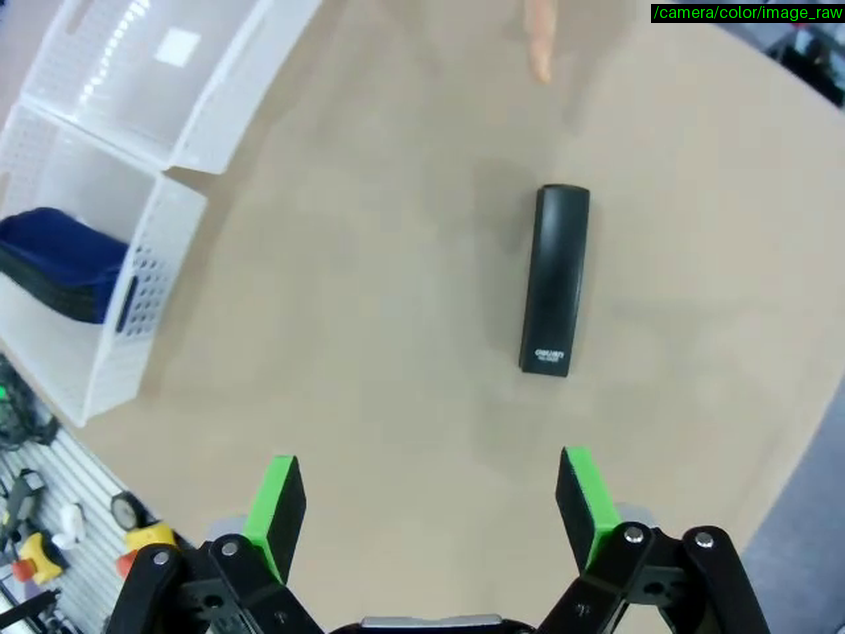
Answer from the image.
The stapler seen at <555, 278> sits twenty-six centimetres from the camera.
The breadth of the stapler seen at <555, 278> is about three centimetres.
